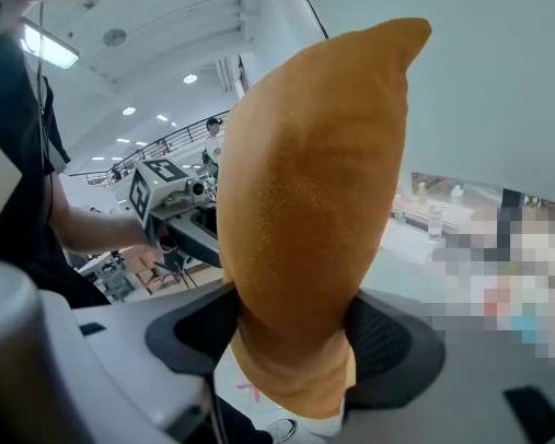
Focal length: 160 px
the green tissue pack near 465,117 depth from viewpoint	not in view
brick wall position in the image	not in view
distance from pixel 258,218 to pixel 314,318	53mm
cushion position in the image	310,224
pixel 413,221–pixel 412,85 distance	815mm
